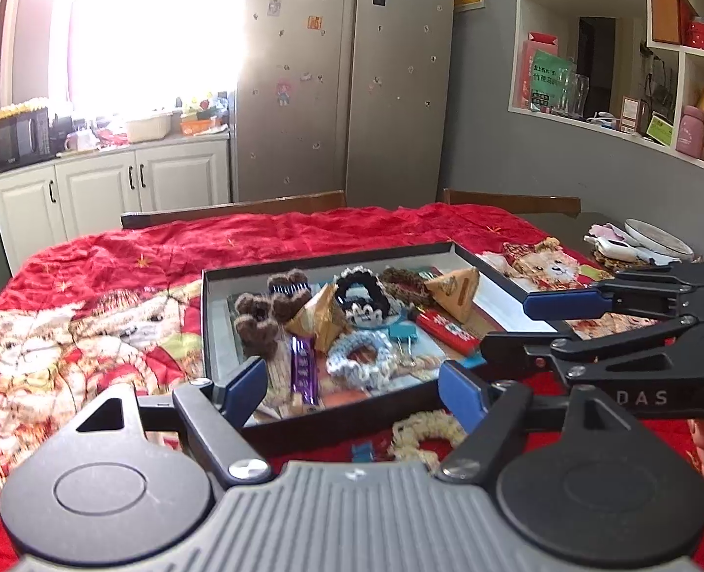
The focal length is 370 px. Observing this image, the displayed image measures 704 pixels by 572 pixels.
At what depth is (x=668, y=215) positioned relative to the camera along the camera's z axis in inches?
28.43

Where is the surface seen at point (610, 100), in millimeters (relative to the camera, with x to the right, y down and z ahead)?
(1574, -1118, 1593)

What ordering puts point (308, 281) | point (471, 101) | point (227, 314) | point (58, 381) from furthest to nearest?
point (471, 101), point (308, 281), point (227, 314), point (58, 381)

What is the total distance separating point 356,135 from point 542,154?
0.737m

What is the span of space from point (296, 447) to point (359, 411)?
0.050 metres

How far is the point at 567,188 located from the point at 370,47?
3.031 feet

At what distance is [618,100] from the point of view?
1527mm

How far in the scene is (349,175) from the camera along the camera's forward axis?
58.04 inches

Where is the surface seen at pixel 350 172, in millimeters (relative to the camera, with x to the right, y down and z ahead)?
(-6, -468, 1468)

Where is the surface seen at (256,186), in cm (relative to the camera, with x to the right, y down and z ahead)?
(-37.5, -38.8, 136.8)

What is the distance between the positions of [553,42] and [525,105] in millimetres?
303

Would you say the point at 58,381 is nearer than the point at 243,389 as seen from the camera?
No

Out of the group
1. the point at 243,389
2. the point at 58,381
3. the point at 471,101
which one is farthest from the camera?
the point at 471,101

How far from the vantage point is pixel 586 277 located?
1.602 feet

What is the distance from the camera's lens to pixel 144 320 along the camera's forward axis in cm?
34.2

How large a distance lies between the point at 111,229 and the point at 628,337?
192.9 centimetres

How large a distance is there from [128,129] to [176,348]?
1.644 meters

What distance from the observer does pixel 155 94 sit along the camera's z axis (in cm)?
164.8

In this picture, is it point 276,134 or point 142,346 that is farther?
point 276,134

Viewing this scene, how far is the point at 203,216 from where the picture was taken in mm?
670

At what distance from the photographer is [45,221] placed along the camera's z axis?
1.338m

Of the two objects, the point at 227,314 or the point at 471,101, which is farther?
the point at 471,101

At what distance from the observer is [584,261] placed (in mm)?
524
